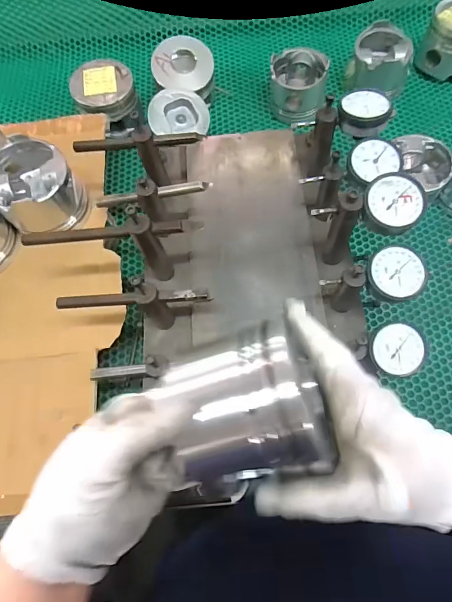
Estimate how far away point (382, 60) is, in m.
0.626
